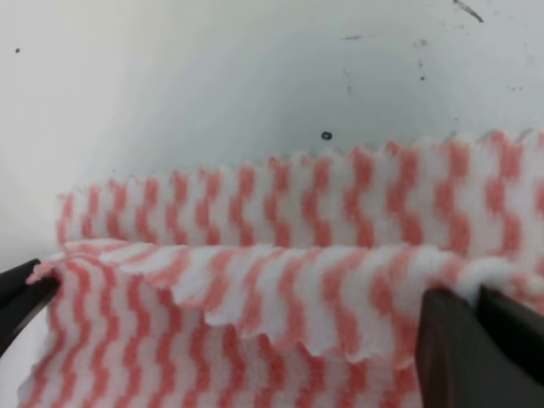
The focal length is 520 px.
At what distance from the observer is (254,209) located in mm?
191

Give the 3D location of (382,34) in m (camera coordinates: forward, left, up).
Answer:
(0.179, -0.041, 0.064)

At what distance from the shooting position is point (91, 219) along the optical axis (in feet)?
0.73

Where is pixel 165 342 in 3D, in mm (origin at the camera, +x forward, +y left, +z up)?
(173, 33, -41)

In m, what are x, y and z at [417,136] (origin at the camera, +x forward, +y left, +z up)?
(0.170, -0.051, 0.027)

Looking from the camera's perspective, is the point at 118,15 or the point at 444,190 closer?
the point at 444,190

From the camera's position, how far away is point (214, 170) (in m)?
0.20

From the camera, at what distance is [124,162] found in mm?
221

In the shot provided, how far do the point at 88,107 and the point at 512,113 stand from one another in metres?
0.17

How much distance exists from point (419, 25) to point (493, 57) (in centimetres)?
2.7

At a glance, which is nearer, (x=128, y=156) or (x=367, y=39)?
(x=367, y=39)

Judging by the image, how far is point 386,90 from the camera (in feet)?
0.58

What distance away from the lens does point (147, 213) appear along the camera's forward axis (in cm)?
21.0

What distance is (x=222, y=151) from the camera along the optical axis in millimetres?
201

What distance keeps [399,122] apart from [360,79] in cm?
2.1

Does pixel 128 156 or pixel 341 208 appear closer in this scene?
pixel 341 208

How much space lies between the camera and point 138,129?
220 millimetres

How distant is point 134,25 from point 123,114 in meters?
0.04

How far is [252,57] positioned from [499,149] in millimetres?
96

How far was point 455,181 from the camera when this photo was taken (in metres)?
0.16
